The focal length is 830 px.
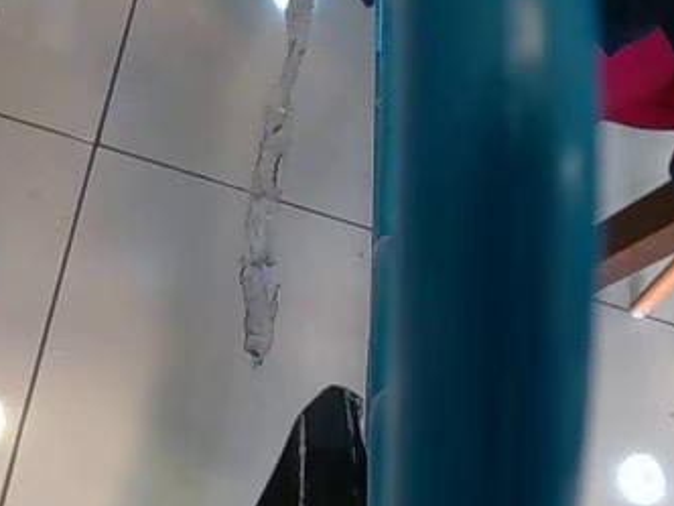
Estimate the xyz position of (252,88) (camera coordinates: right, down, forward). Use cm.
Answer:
(-9.3, -18.1, 93.0)

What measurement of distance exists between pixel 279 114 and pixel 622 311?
48.7 cm

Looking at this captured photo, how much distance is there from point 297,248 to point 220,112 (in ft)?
0.56

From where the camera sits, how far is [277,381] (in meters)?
0.80

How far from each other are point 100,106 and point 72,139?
0.165 feet

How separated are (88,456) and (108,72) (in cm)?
39.5

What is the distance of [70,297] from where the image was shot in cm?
75.1

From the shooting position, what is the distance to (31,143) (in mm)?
799

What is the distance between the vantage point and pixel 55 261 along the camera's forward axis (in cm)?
76.0

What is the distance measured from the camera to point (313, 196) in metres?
0.91

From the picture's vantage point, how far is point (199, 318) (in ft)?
2.60

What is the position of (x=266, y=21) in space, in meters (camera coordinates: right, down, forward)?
(-0.081, -0.267, 0.976)

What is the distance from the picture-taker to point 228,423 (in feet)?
2.51

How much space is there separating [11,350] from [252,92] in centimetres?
38.7

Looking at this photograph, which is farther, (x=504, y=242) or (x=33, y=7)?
(x=33, y=7)

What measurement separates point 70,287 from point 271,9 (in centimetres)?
42.4

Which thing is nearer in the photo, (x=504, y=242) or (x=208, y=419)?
(x=504, y=242)

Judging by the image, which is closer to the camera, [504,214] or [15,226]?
[504,214]

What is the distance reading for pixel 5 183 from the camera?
77.1cm

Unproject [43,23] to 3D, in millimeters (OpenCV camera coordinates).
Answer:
(-301, -235, 861)

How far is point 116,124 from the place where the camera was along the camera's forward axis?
843 mm
